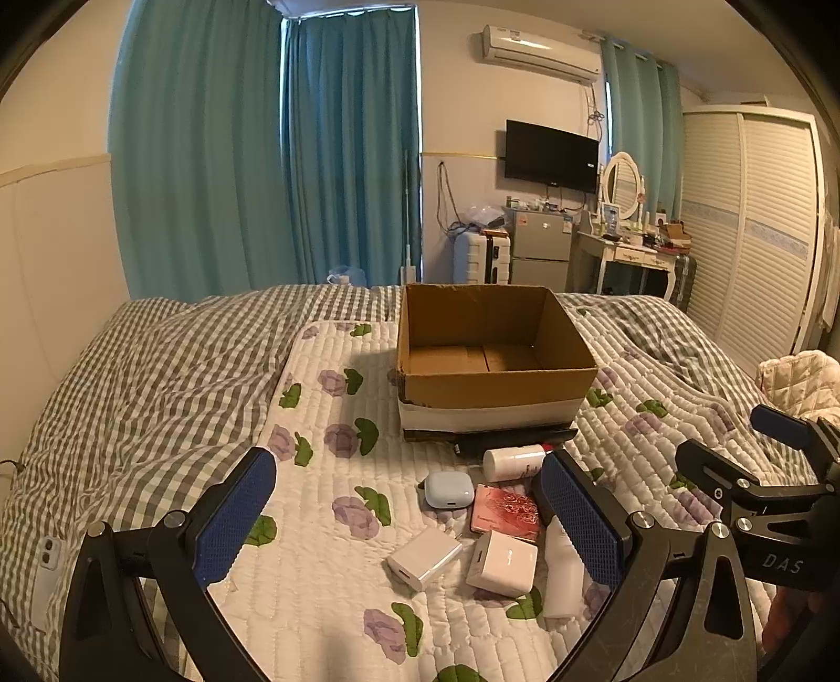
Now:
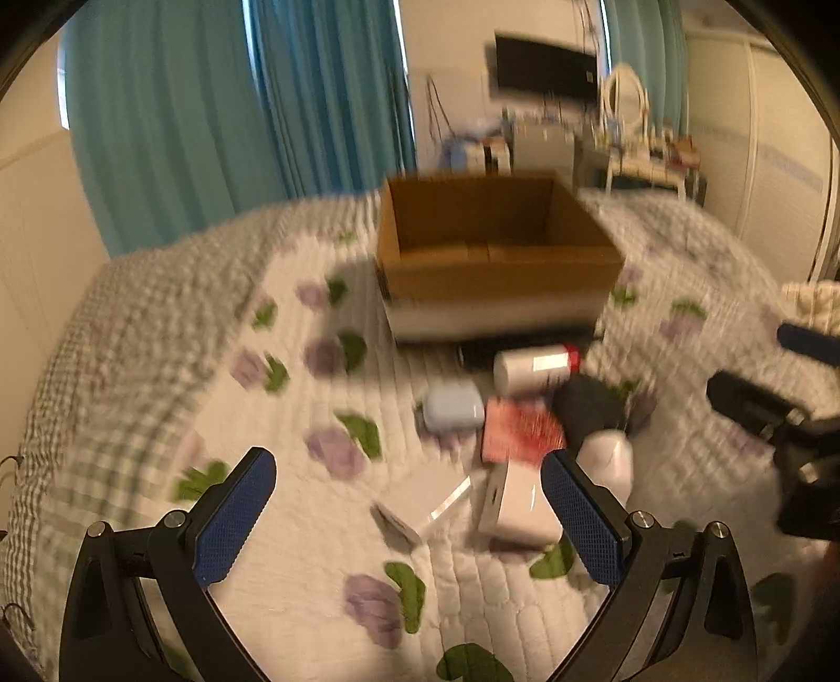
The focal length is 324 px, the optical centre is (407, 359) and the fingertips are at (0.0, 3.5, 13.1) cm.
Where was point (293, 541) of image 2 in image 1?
[324, 581]
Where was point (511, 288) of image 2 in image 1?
[502, 397]
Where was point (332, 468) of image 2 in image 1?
[352, 530]
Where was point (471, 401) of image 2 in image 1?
[464, 484]
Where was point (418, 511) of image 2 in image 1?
[419, 563]
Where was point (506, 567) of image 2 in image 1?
[487, 610]
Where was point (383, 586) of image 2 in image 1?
[391, 619]
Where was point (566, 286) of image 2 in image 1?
[546, 395]
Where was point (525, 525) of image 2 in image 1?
[503, 579]
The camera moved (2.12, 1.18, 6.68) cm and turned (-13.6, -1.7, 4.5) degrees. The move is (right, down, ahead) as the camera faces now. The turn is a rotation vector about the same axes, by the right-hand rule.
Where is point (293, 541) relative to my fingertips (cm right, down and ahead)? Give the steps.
In image 1: (324, 581)
Lens distortion: too large to triangulate
Depth ≈ 15.0 cm
Right of the camera ≈ -6.3 cm
Down from the camera ≈ 10.1 cm
Offset = (right, down, depth) - fingertips = (-6.3, 10.1, 15.0) - (0.0, 3.5, 13.1) = (-6.3, 6.6, 1.9) cm
Between the fingers? no
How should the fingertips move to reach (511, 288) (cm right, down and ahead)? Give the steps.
In image 1: (502, 397)
Lens distortion: too large to triangulate
Depth ≈ 24.6 cm
Right of the camera ≈ 8.3 cm
Down from the camera ≈ -5.7 cm
Offset = (right, down, depth) - fingertips = (8.3, -5.7, 24.6) - (0.0, 3.5, 13.1) = (8.3, -9.2, 11.5) cm
Between the fingers? no
